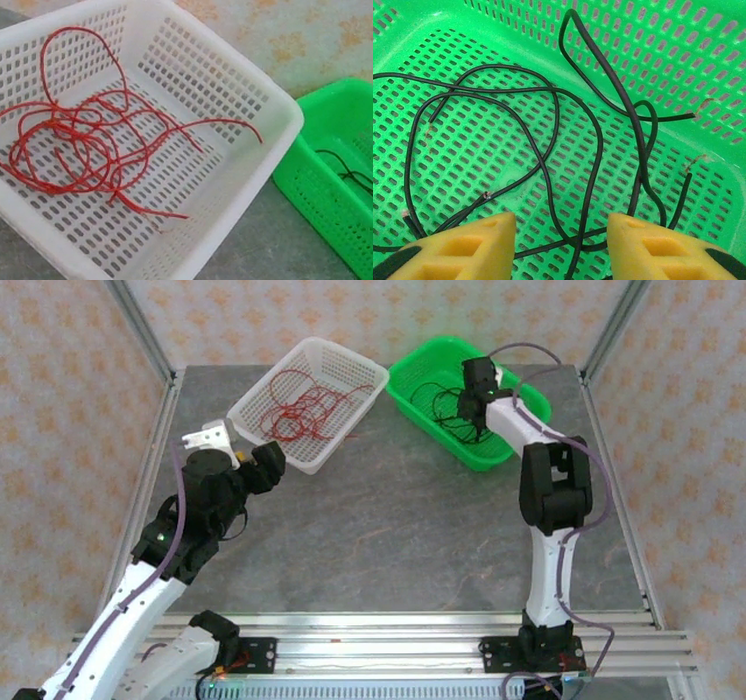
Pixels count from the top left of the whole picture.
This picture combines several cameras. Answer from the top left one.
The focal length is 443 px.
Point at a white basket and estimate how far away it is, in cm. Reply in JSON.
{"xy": [190, 265], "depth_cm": 32.5}
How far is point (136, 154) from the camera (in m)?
0.508
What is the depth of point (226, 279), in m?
0.464
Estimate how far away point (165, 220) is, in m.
0.469
